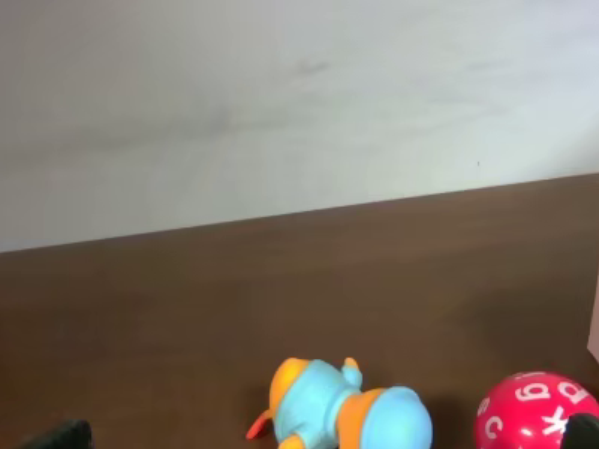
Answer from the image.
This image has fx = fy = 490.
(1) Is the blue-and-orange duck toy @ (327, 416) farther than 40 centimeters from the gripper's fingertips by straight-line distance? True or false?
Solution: False
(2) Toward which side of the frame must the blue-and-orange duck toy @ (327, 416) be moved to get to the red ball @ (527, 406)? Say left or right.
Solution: Right
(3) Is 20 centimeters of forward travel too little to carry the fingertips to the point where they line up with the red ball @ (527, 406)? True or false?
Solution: False
